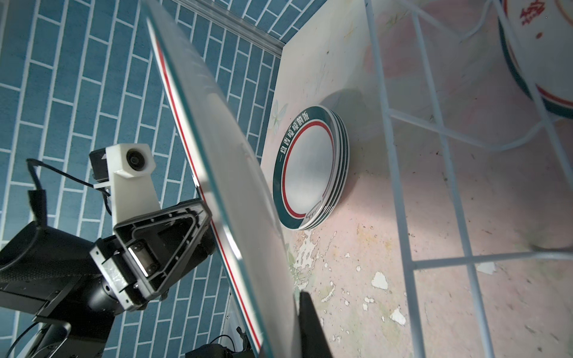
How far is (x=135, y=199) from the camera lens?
0.612ft

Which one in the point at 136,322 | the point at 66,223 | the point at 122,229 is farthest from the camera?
the point at 136,322

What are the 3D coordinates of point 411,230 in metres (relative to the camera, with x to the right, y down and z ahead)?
(0.126, 0.042, 0.211)

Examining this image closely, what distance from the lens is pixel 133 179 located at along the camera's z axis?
0.189 metres

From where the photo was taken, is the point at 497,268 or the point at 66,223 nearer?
the point at 497,268

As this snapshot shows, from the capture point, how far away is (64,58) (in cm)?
46.2

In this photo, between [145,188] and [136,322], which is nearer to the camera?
[145,188]

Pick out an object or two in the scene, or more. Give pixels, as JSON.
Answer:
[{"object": "rack", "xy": [400, 186]}]

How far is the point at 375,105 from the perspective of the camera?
278 mm

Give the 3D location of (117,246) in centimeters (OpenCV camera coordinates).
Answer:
(-12.9, 4.1, 15.0)

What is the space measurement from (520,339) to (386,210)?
13.2cm

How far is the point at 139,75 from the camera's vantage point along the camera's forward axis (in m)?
0.528

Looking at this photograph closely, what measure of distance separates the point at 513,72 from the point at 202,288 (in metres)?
0.789

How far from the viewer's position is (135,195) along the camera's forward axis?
0.187 meters

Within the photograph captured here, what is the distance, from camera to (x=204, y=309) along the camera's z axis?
2.199ft

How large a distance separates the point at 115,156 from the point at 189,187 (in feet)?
1.507

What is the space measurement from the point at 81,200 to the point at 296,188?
550 mm

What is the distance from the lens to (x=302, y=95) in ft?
1.542
